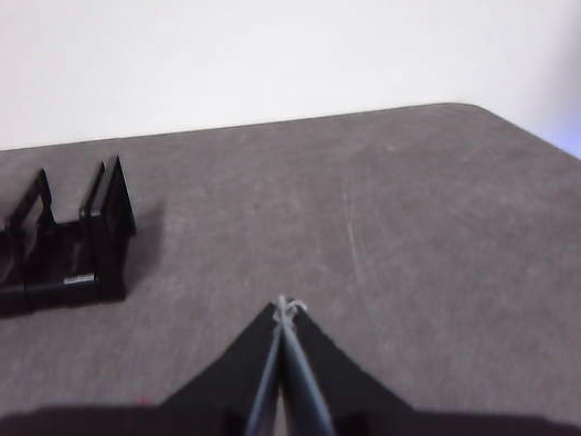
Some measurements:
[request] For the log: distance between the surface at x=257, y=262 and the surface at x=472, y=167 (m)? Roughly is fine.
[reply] ~0.30 meters
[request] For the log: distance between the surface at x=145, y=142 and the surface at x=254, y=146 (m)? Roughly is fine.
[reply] ~0.17 meters
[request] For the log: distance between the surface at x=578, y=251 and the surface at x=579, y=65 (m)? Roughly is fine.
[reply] ~0.52 meters
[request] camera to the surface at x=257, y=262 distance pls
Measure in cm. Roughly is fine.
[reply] ~43 centimeters
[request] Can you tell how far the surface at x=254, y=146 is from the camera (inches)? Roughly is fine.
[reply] ~27 inches
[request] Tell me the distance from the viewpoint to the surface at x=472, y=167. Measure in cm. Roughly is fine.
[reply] ~57 centimeters
